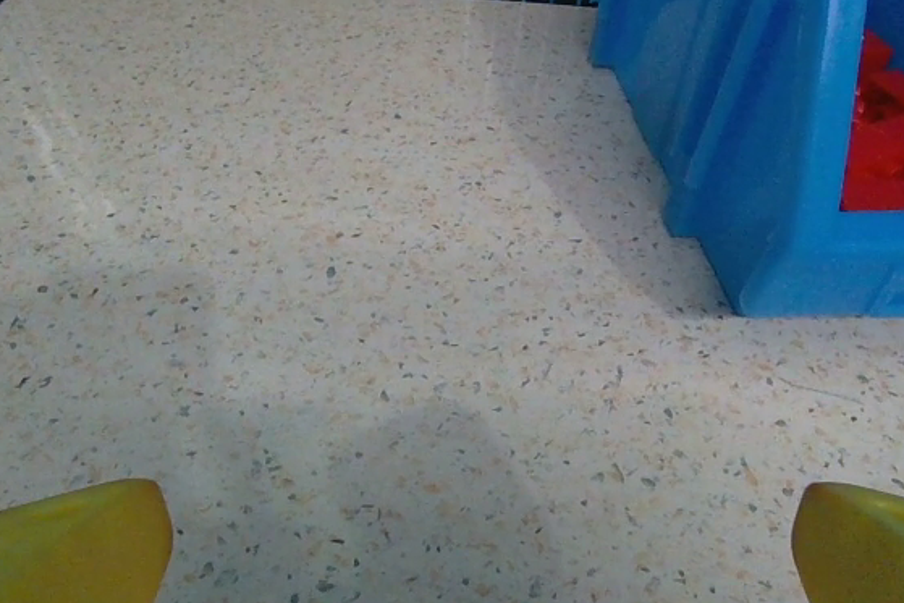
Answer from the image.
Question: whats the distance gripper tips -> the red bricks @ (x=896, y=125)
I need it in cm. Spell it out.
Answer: twenty-seven centimetres

